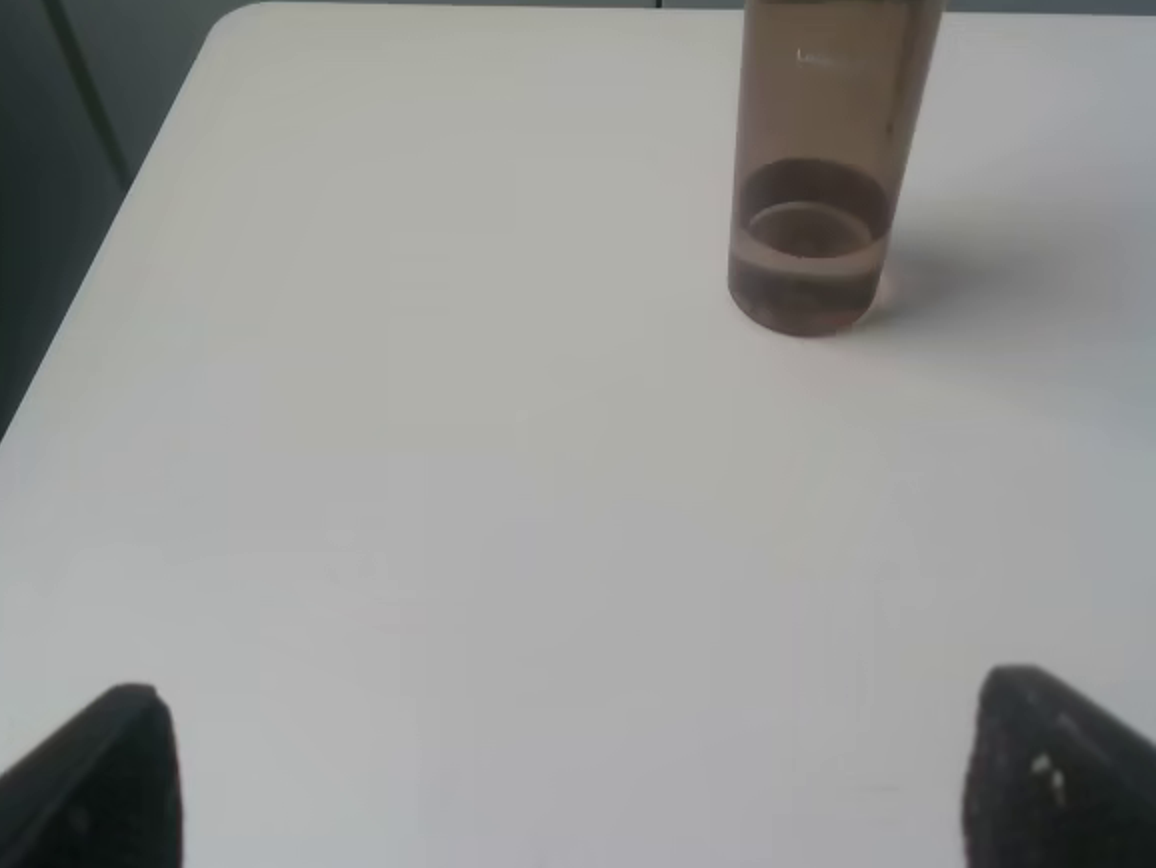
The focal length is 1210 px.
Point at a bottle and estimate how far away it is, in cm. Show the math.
Location: (827, 141)
Opposite edges: (737, 128), (911, 140)
Size in the image = sqrt((911 - 737)^2 + (140 - 128)^2) = 174 px
Physical size ≈ 6.1 cm
Distance = focal length * physical size / size in the image = 1210 * 6.1 / 174 = 42.4 cm
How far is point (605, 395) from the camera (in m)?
0.488
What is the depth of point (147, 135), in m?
0.913
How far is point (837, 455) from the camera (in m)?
0.462
